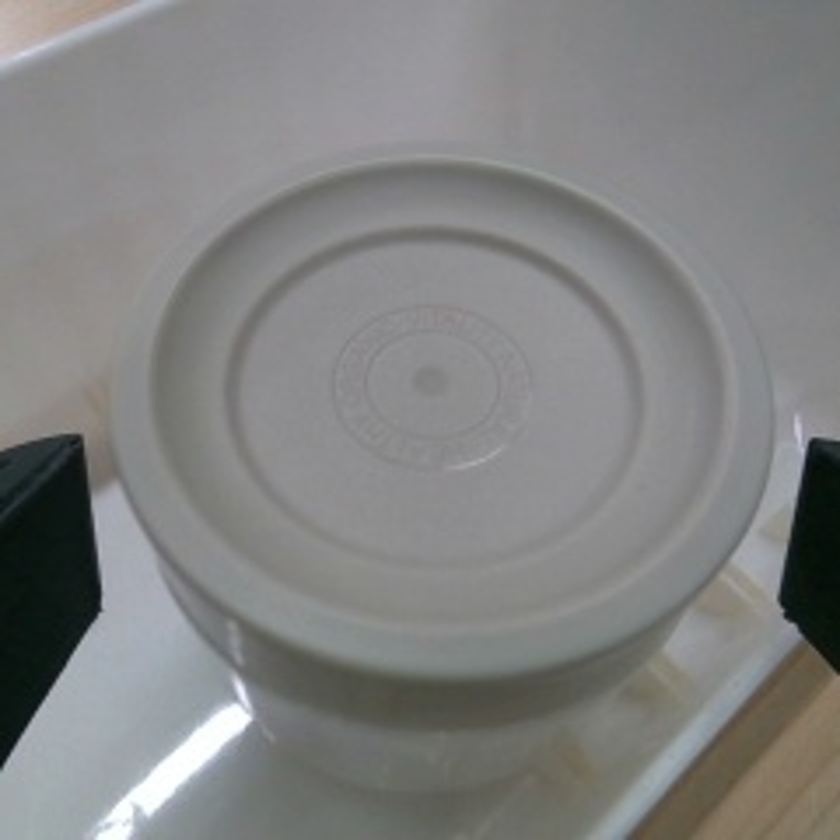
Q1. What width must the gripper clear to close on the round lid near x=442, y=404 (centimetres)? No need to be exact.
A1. Roughly 7 centimetres

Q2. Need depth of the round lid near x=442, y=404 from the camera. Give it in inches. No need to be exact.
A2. Roughly 4 inches

